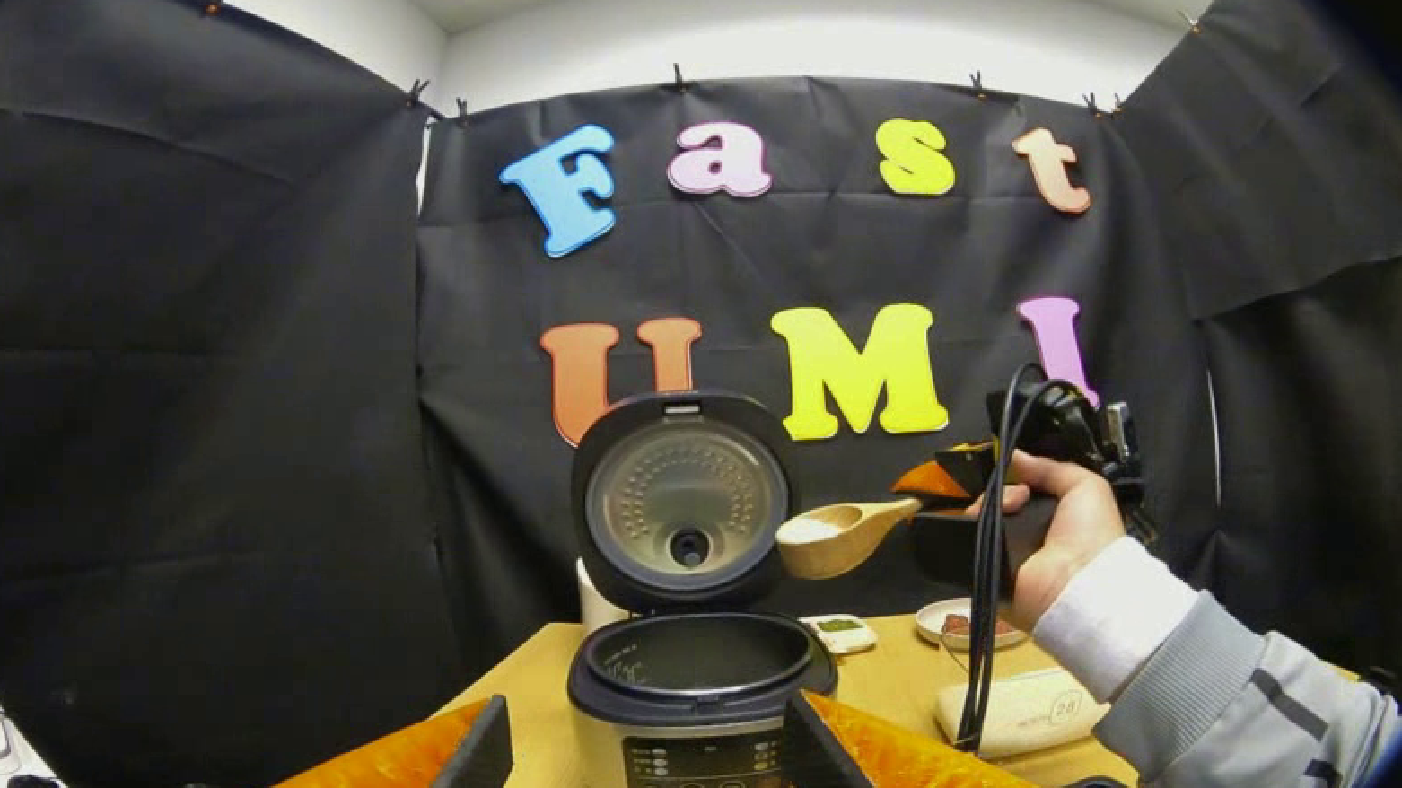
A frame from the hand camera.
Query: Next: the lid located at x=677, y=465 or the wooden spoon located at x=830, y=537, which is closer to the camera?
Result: the wooden spoon
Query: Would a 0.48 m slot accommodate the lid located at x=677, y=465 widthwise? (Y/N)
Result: Y
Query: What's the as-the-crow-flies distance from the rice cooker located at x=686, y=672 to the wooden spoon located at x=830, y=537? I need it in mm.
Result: around 246 mm
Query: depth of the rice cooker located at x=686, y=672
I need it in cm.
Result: around 55.4 cm
